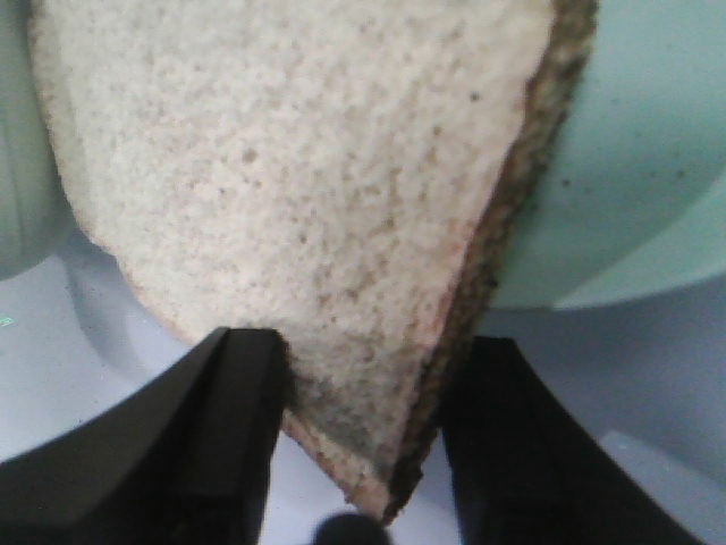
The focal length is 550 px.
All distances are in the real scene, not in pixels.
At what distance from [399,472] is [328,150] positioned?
0.06 m

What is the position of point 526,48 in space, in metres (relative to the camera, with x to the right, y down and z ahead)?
(0.020, -0.024, 0.067)

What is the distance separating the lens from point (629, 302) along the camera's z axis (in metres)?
0.11

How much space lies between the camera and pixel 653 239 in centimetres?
9.7

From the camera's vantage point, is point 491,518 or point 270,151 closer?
point 491,518

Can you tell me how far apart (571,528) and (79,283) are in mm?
244

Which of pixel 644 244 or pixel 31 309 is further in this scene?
pixel 31 309

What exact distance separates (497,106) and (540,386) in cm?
5.1

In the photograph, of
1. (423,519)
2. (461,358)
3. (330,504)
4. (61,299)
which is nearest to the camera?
(461,358)

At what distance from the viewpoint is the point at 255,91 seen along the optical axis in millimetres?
100

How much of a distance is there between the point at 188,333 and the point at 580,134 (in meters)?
0.10

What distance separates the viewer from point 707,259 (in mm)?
93

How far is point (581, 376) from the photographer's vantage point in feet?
0.39

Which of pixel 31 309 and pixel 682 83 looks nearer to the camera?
pixel 682 83

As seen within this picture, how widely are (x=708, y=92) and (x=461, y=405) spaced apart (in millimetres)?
63

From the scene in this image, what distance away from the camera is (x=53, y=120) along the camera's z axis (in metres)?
0.15

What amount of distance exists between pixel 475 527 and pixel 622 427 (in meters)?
0.05

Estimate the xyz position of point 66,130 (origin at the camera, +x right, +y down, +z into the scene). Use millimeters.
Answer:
(-81, -32, 152)

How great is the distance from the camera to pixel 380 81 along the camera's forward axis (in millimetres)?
82

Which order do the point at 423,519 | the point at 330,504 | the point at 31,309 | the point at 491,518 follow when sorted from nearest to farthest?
the point at 491,518 < the point at 423,519 < the point at 330,504 < the point at 31,309

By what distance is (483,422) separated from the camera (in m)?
0.09

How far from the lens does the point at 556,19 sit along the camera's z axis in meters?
0.07

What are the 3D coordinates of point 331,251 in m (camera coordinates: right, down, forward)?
(-0.006, 0.001, 0.099)
